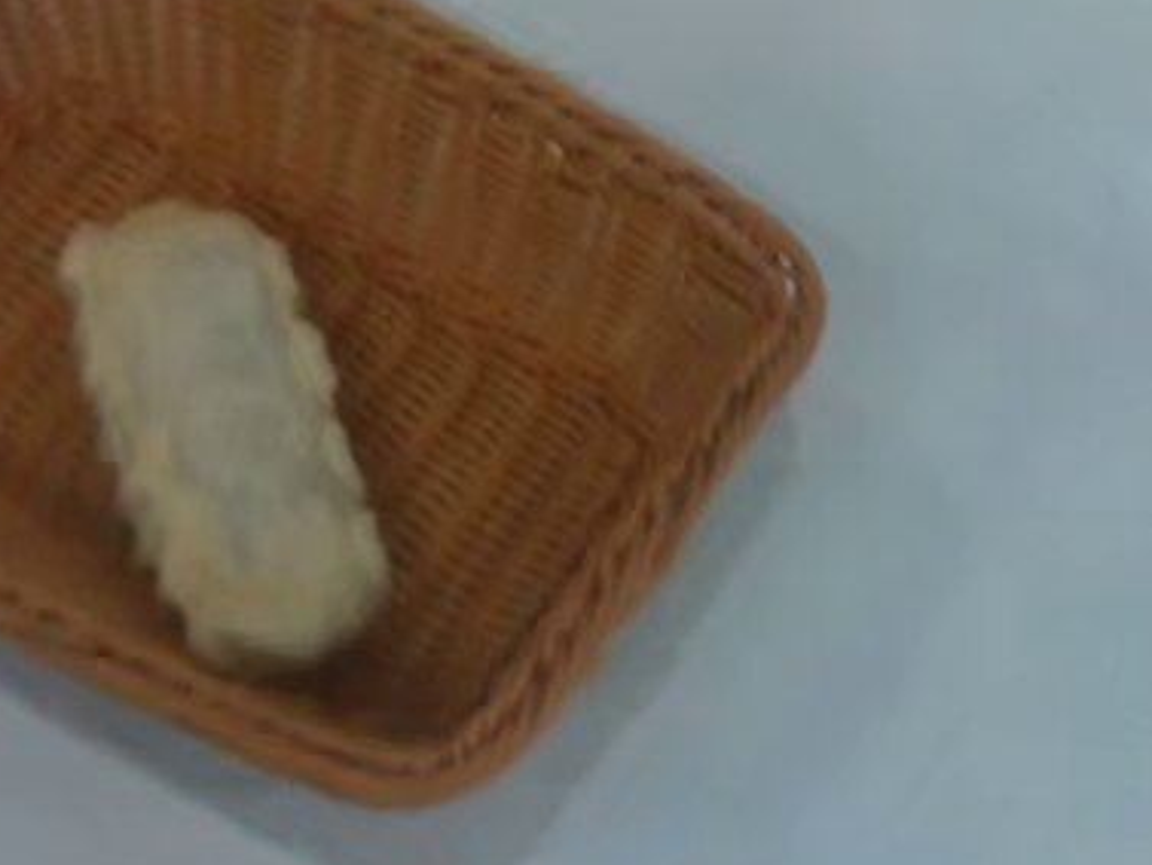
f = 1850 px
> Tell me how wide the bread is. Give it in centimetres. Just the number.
6.0
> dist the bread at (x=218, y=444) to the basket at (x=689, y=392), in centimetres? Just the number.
13.0
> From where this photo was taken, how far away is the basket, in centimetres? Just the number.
53.1
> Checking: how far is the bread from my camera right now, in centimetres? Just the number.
49.7
